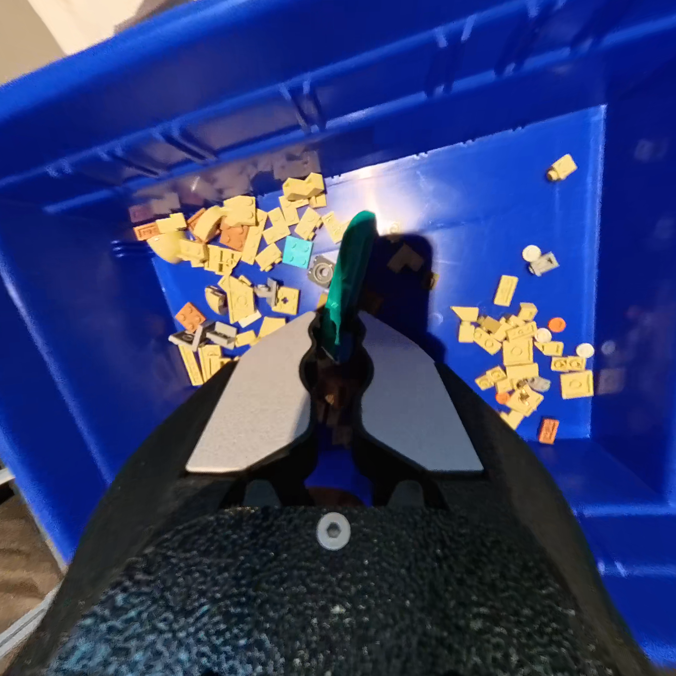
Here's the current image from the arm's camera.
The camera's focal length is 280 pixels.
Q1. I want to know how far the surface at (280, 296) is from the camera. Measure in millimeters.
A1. 176

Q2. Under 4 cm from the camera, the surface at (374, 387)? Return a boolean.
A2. False

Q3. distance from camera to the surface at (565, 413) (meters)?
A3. 0.179

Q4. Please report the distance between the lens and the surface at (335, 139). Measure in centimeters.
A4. 12.0

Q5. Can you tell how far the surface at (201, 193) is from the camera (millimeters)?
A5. 149

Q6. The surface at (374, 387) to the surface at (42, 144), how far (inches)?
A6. 5.2

